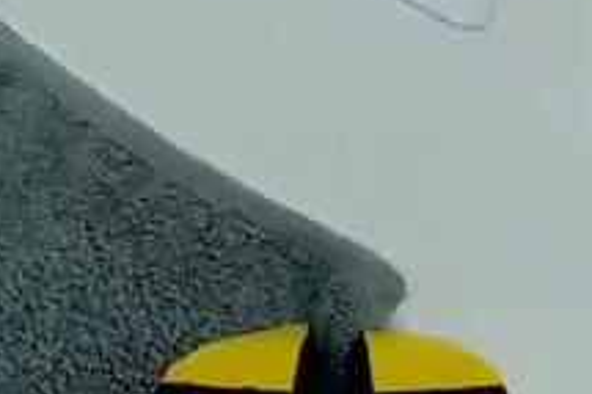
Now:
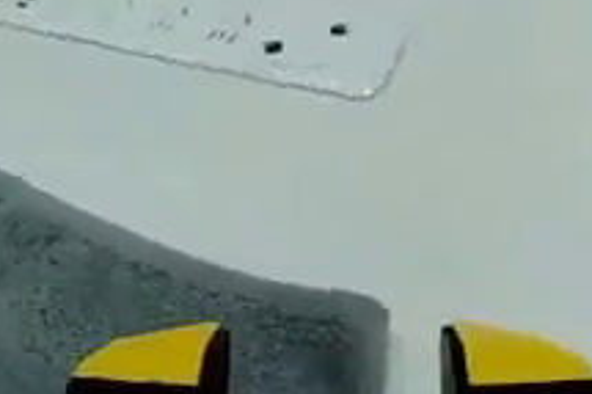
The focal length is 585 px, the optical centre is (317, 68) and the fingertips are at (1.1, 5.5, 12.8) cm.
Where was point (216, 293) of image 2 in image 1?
[207, 202]
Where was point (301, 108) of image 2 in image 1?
[387, 18]
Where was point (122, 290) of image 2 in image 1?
[82, 167]
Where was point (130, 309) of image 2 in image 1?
[86, 190]
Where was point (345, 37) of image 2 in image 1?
out of view
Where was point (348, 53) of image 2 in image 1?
out of view
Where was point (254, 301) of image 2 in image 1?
[254, 225]
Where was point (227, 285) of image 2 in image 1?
[221, 195]
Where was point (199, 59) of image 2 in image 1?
out of view
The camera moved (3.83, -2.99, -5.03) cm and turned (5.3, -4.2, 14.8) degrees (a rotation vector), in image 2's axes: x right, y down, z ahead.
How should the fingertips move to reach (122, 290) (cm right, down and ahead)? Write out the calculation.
In image 1: (82, 167)
Lens distortion: too large to triangulate
Depth by eye ≈ 18.3 cm
Right of the camera ≈ -6.7 cm
Down from the camera ≈ 7.7 cm
From the fingertips = (right, down, depth) - fingertips = (-6.7, 7.7, 18.3) - (1.1, 5.5, 12.8) = (-7.8, 2.2, 5.5) cm
Between the fingers? no
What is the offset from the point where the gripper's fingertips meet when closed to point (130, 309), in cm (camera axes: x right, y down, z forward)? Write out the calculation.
In image 1: (86, 190)
Lens distortion: too large to triangulate
Depth by eye ≈ 17.7 cm
Right of the camera ≈ -6.3 cm
Down from the camera ≈ 8.1 cm
From the fingertips = (right, down, depth) - fingertips = (-6.3, 8.1, 17.7) - (1.1, 5.5, 12.8) = (-7.4, 2.6, 4.9) cm
Between the fingers? no
